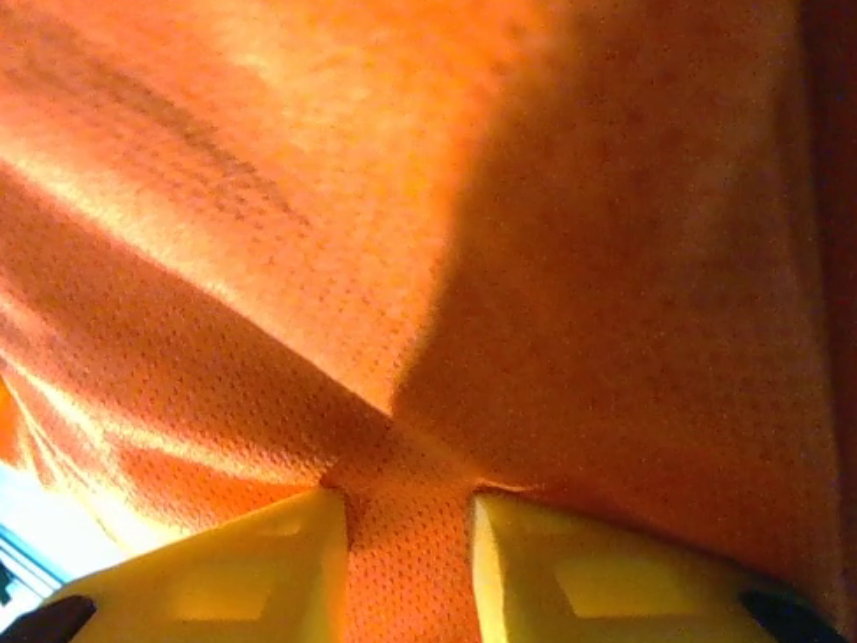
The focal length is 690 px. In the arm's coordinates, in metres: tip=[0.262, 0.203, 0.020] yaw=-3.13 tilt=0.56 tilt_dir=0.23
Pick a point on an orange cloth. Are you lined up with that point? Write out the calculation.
Orange cloth: at (406, 174)
Where the gripper would land: (431, 497)
Error right in the image ~ -0.005 m
Error up in the image ~ 0.046 m
Image right, in the arm's axes = (cos(yaw), sin(yaw)) = (cos(-3.13), sin(-3.13)) = (-1.000, -0.012)
Image up, in the arm's axes = (-sin(yaw), cos(yaw)) = (0.012, -1.000)
Move = error right * image right + error up * image up = -0.005 * (-1.000, -0.012) + 0.046 * (0.012, -1.000) = (0.006, -0.046) m
New position = tip + move = (0.262, 0.203) + (0.006, -0.046) = (0.268, 0.157) m
Distance to move = sqrt(0.006**2 + (-0.046)**2) = 0.046 m
Lined up (within 0.02 m)? 0.046 >= 0.02, so no
